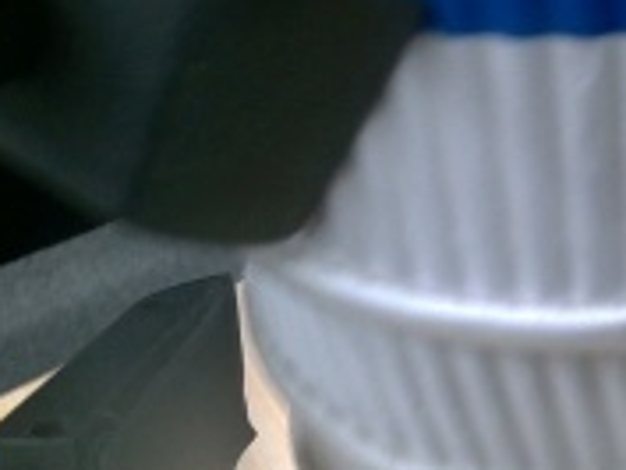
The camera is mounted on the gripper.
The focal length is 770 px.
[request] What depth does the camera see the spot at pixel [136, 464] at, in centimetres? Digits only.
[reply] 7.4
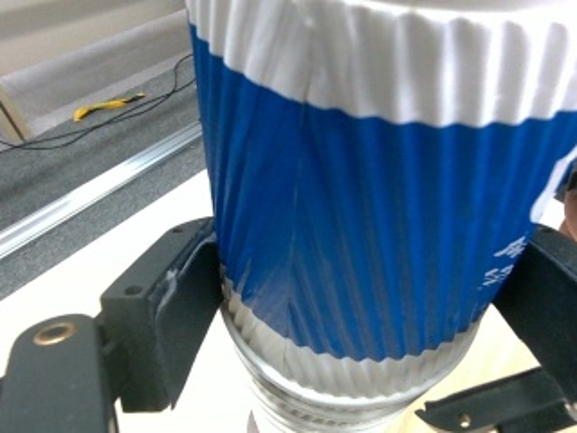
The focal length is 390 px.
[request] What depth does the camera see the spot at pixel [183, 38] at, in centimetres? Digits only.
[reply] 188.4
